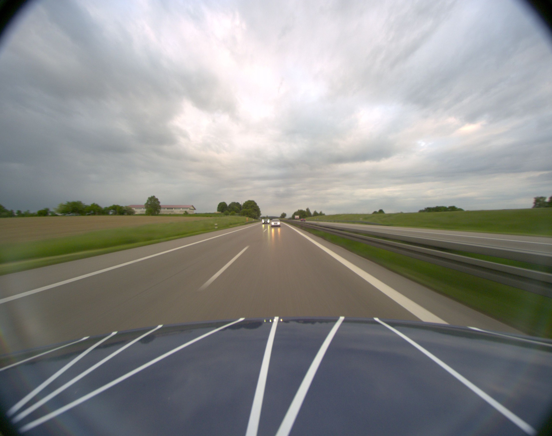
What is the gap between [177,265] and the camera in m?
7.24

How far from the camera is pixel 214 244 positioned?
13.0 metres

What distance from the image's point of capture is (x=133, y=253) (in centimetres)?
1045

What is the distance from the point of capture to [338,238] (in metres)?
12.5

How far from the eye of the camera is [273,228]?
100 feet

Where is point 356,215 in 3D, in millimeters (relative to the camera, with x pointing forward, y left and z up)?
(65501, -26847, 1521)

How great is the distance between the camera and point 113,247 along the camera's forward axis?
1249cm

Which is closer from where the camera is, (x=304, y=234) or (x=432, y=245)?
(x=432, y=245)

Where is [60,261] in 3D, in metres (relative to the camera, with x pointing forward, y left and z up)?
(8.08, 9.01, -1.72)

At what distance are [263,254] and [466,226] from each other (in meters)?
26.9

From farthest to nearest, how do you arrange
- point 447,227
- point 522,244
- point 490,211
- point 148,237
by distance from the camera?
1. point 490,211
2. point 447,227
3. point 148,237
4. point 522,244

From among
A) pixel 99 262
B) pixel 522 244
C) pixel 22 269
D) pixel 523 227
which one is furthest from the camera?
pixel 523 227

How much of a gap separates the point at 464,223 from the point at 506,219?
10.9 feet

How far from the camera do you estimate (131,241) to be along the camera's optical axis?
1429 centimetres

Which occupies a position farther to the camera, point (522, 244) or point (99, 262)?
point (522, 244)

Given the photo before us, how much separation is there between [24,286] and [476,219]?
37.3 metres

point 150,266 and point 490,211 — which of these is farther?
point 490,211

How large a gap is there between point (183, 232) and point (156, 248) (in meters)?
10.8

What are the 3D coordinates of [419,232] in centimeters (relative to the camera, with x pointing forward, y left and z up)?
(2035, -1498, -129)

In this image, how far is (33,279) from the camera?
19.5ft

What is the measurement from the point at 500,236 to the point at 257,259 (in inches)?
791

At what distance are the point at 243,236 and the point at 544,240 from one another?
845 inches

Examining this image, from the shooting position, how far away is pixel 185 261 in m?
7.79
